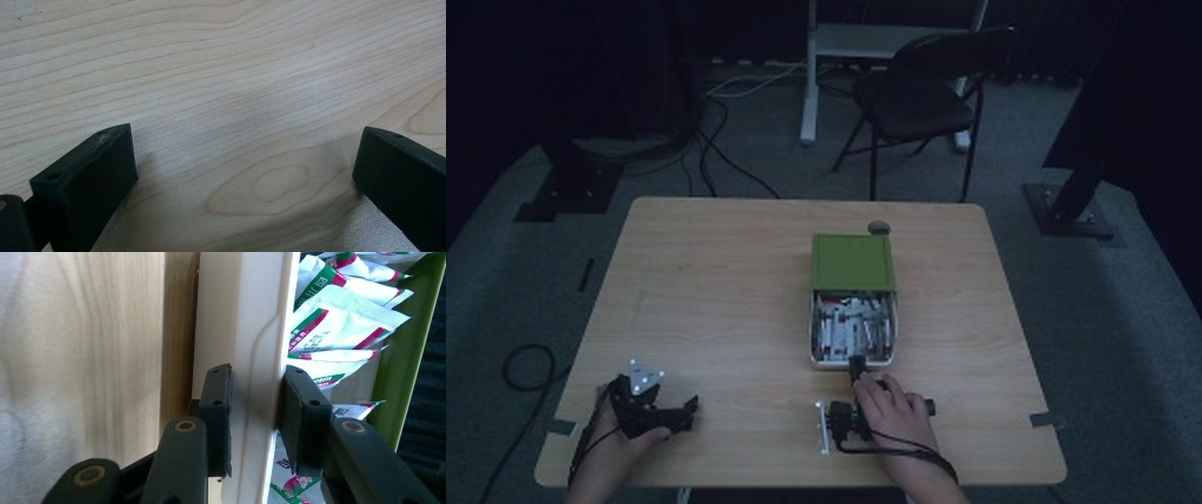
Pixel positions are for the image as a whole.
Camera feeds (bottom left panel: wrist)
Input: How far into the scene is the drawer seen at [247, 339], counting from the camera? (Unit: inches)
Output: 3.5 in
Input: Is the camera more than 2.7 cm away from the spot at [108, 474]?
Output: yes
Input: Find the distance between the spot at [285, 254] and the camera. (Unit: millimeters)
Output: 80 mm
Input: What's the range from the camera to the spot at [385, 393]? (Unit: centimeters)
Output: 18.0 cm
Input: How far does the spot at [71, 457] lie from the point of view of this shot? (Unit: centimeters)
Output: 8.8 cm
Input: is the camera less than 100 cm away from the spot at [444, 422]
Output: no
